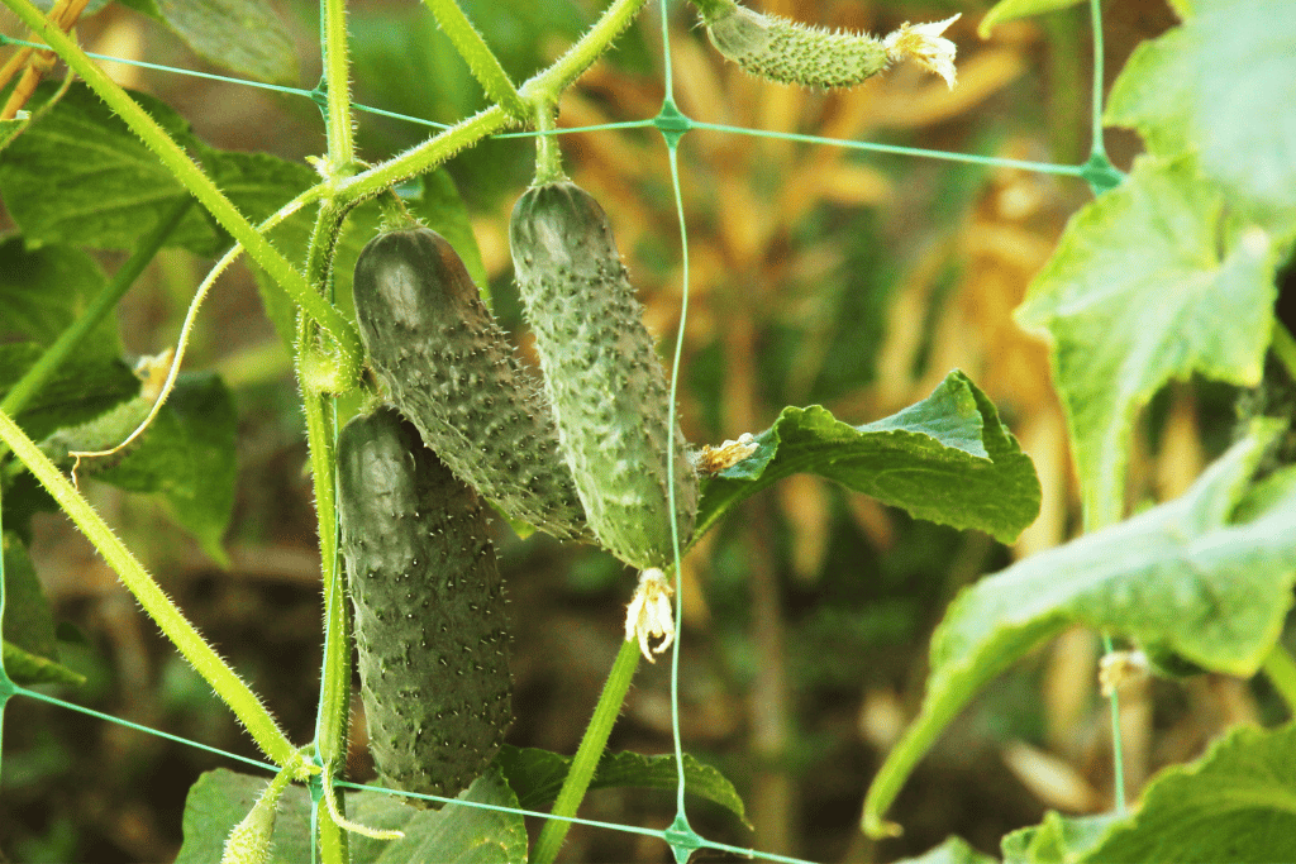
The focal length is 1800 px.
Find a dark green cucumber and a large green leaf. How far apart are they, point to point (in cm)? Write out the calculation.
Dark green cucumber: pixel (423, 609), depth ≈ 49.0 cm
Large green leaf: pixel (1147, 311), depth ≈ 39.7 cm
Difference in the image plane ≈ 18.7 cm
Depth difference = 49.0 - 39.7 = 9.3 cm
Total distance = √(difference in the image plane² + depth difference²) = √(18.7² + 9.3²) = 20.9 cm
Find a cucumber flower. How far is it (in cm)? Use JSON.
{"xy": [924, 47], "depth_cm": 47.9}
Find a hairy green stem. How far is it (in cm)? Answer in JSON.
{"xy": [547, 148], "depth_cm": 47.4}
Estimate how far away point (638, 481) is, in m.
0.450
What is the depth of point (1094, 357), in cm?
39.8
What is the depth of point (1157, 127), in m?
0.396
